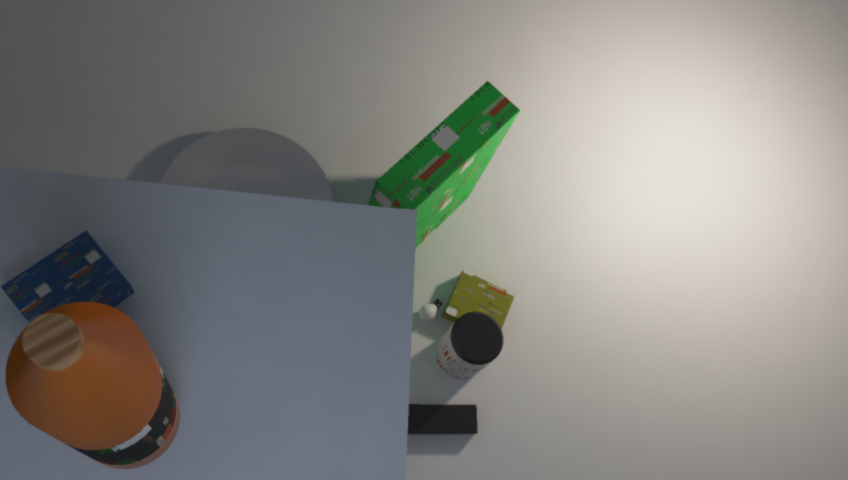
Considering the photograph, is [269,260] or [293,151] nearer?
[269,260]

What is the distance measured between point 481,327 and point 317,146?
0.398m

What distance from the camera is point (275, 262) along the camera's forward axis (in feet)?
2.719

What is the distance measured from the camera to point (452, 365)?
1163 millimetres

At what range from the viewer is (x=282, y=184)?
4.150 feet

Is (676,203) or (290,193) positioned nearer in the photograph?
(290,193)

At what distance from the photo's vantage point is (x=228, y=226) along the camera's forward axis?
0.833 meters

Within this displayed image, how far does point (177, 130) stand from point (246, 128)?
10.5 centimetres

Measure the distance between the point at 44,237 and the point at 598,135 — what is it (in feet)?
2.993

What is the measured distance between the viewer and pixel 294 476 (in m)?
0.763

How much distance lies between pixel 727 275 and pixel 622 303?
0.195 meters

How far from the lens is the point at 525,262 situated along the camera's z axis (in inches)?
51.15

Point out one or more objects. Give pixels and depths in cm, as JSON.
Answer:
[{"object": "box", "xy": [447, 161], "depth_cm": 101.0}]

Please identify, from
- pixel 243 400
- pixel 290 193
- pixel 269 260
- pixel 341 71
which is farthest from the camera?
pixel 341 71

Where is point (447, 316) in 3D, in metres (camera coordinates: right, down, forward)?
(0.035, 0.113, 1.230)

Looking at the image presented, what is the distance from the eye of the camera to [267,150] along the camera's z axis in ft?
4.169

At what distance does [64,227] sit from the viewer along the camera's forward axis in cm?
80.2

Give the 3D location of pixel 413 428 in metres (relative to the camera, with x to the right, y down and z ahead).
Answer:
(-0.015, 0.262, 1.159)
